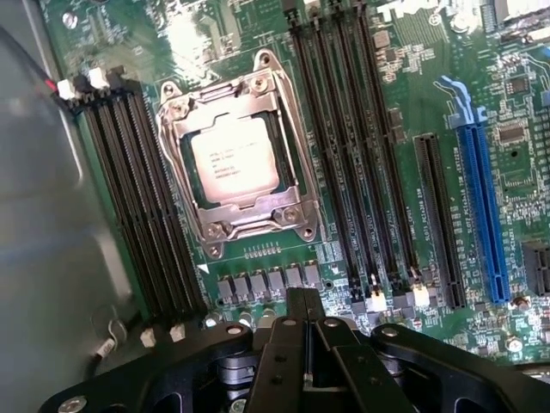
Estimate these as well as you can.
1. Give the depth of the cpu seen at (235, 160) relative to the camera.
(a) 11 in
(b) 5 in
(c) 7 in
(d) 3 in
c
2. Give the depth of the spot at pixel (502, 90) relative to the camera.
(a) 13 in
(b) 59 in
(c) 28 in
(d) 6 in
d
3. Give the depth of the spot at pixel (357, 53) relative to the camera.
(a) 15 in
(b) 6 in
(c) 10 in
b
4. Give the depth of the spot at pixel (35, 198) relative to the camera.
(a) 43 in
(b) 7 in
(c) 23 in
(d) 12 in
b
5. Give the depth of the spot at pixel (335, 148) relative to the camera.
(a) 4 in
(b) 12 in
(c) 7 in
c
